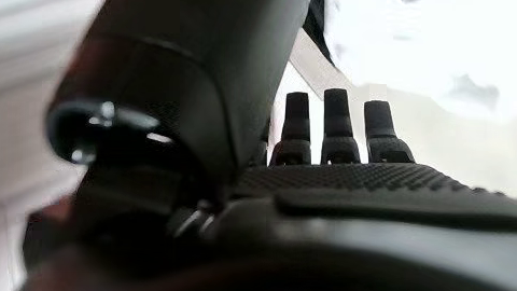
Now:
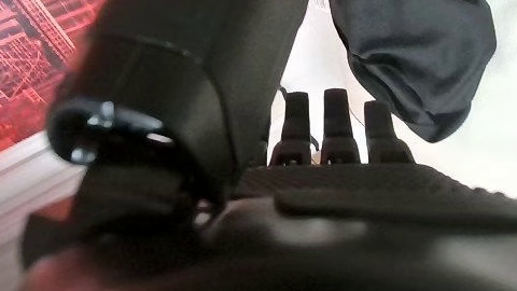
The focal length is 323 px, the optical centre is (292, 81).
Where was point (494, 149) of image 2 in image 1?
[395, 89]
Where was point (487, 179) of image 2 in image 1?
hidden
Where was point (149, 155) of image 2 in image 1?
on the gripper
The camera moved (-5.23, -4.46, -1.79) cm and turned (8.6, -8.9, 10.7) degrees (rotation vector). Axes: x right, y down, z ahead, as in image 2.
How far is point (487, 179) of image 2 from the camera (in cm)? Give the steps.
In image 1: hidden, so can't triangulate
Estimated depth ~ 44.8 cm
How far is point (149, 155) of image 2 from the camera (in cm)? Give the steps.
In image 1: it moves with the camera, so can't triangulate
Estimated depth ~ 6.4 cm
